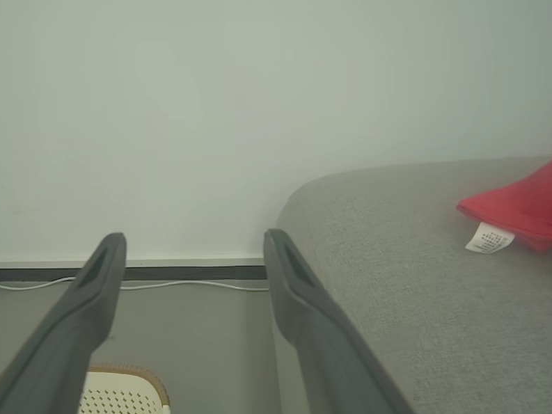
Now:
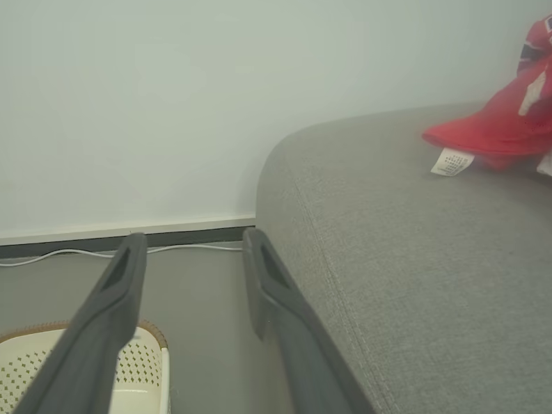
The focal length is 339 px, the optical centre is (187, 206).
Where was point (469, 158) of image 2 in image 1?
[509, 237]
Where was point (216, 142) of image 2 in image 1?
[232, 180]
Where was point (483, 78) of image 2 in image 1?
[517, 129]
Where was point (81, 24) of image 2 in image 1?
[104, 59]
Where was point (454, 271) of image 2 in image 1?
[491, 377]
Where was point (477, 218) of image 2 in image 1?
[518, 310]
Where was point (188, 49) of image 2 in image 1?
[209, 88]
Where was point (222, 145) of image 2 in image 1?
[239, 183]
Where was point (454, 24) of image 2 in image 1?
[488, 73]
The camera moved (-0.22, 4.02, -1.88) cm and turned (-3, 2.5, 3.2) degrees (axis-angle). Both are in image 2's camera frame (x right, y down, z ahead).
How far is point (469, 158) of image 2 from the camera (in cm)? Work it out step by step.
In image 1: (509, 237)
Lens distortion: too large to triangulate
Depth ~ 29.6 cm
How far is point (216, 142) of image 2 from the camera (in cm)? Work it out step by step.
In image 1: (232, 180)
Lens distortion: small
Without the rotation = (232, 180) rotated by (3, -2.5, -3.2) degrees = (215, 160)
Parallax in y = 160 - 142 = 18 px
Pixels from centre = 160 - 206 = -46 px
Depth = (focal length * move down - pixels from centre * move ahead) / parallax = (339 * 4.02 - (-46) * (-1.88)) / 18 = (1362.78 - 86.48) / 18 = 1276.3 / 18 = 70.9 cm
